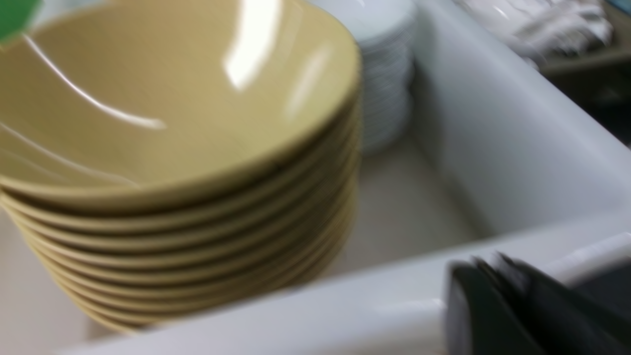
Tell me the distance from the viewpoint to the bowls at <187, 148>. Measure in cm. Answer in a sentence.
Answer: Along the camera's viewing axis, the bowls at <187, 148> are 32.3 centimetres out.
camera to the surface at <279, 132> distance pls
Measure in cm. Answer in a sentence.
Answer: The distance from the camera to the surface at <279, 132> is 31.3 centimetres.
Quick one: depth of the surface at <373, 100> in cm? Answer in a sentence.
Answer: The surface at <373, 100> lies at roughly 40.1 centimetres from the camera.
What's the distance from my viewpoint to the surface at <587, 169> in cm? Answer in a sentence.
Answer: The surface at <587, 169> sits 26.6 centimetres from the camera.
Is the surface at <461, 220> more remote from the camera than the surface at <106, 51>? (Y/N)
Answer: Y
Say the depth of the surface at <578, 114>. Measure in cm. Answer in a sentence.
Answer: From the look of it, the surface at <578, 114> is 28.4 centimetres from the camera.
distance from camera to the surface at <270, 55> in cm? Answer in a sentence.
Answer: In camera coordinates, the surface at <270, 55> has a depth of 32.4 centimetres.
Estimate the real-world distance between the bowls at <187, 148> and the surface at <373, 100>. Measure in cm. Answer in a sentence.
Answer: As the crow flies, the bowls at <187, 148> to the surface at <373, 100> is 17.2 centimetres.
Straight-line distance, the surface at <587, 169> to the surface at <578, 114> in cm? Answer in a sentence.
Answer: As the crow flies, the surface at <587, 169> to the surface at <578, 114> is 4.0 centimetres.
